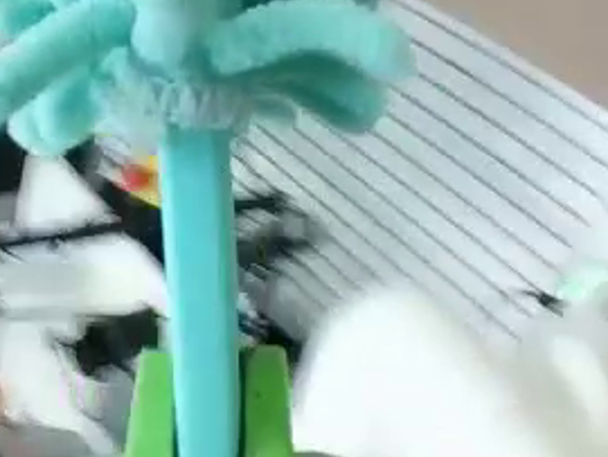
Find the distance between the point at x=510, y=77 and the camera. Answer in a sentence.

The camera is separated from the point at x=510, y=77 by 80.6 cm.

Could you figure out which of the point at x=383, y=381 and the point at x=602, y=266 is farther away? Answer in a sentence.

Comparing how far the point at x=383, y=381 and the point at x=602, y=266 are from the camera, the farther is the point at x=602, y=266.

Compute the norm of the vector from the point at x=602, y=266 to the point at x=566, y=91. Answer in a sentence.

The distance of the point at x=602, y=266 from the point at x=566, y=91 is about 17.2 cm.

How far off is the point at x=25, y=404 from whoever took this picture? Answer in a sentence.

The range from the camera to the point at x=25, y=404 is 142.8 cm.

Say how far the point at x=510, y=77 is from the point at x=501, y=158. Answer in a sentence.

The estimated distance from the point at x=501, y=158 to the point at x=510, y=77 is 8.4 cm.

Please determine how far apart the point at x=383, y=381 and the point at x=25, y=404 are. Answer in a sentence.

The distance separating the point at x=383, y=381 and the point at x=25, y=404 is roughly 113.3 cm.

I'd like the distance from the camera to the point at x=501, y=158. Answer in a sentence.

The point at x=501, y=158 sits 83.1 cm from the camera.

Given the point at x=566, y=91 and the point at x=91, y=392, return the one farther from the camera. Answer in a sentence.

Given the point at x=566, y=91 and the point at x=91, y=392, the farther one from the lens is the point at x=91, y=392.

